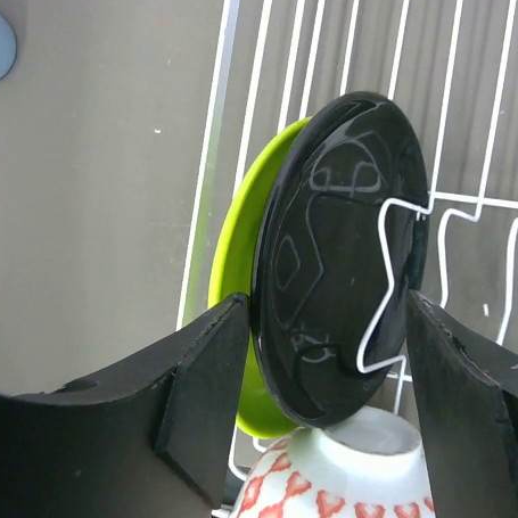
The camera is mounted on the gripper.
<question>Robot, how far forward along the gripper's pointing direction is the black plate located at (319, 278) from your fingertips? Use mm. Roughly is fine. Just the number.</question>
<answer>21</answer>
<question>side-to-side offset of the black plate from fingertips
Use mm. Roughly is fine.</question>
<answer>left 3</answer>
